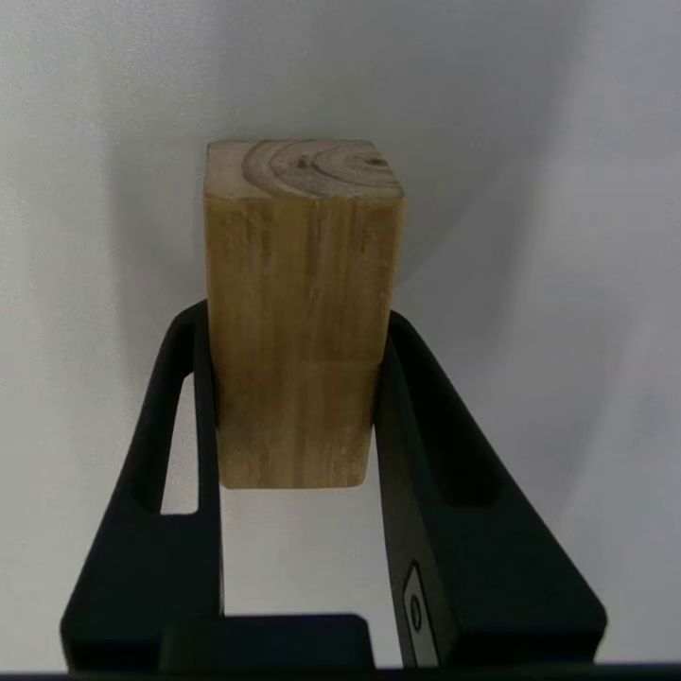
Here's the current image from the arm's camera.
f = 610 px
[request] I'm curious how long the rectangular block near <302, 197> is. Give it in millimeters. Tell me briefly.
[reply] From one end to the other, the rectangular block near <302, 197> is roughly 63 millimeters.
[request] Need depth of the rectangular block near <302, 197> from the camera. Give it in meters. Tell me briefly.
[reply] The estimated depth of the rectangular block near <302, 197> from the camera is 0.08 meters.
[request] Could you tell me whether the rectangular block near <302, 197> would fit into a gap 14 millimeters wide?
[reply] nope
